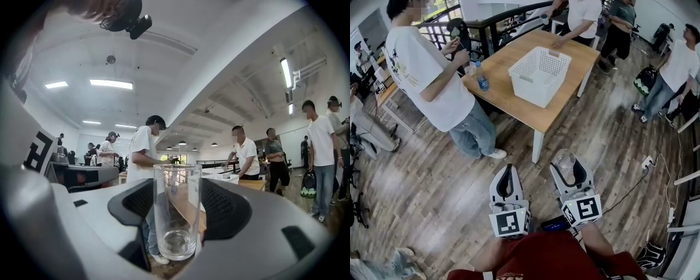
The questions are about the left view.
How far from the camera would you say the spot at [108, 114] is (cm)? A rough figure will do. Close to 425 cm.
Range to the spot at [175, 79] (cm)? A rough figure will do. Its depth is about 244 cm.
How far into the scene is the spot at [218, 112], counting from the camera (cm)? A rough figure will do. I'd say 435 cm.
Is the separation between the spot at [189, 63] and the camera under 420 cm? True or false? True
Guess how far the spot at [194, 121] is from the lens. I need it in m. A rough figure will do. Its depth is about 5.47 m.
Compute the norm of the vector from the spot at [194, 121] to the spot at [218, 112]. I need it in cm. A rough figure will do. Looks like 171 cm.
